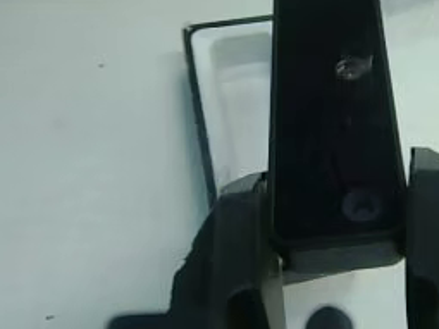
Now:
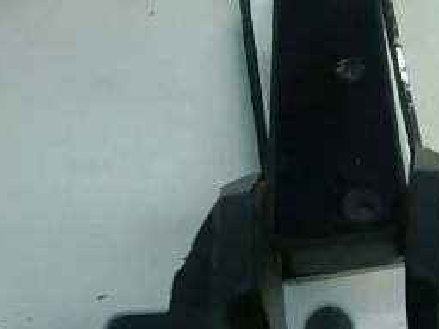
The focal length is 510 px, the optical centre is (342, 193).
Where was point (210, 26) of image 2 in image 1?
[155, 78]
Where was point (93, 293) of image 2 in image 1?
[41, 315]
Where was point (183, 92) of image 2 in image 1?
[130, 133]
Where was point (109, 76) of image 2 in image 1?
[60, 120]
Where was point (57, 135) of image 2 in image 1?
[8, 172]
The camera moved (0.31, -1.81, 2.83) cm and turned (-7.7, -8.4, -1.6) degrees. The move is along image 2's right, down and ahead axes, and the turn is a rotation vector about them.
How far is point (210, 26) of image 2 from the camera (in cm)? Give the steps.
In image 1: (155, 78)
Lens distortion: small
With the camera's turn undone = (155, 78) rotated by (7.7, 8.4, 1.6) degrees = (235, 5)
Shift in x = 235 - 210 = 25 px
Pixels from centre = 235 - 342 = -107 px
Depth = (focal length * move right - pixels from centre * move ahead) / shift = (510 * 0.31 - (-107) * 2.83) / 25 = (158.1 - (-302.81)) / 25 = 460.91 / 25 = 18.4 cm
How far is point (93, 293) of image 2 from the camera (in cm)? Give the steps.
In image 1: (41, 315)
Lens distortion: small
With the camera's turn undone = (41, 315) rotated by (7.7, 8.4, 1.6) degrees = (137, 232)
Shift in y = 232 - 293 = -61 px
Pixels from centre = 232 - 193 = 39 px
Depth = (focal length * move down - pixels from centre * move ahead) / shift = (510 * (-1.81) - 39 * 2.83) / (-61) = (-923.1 - 110.37) / (-61) = -1033.47 / (-61) = 16.9 cm
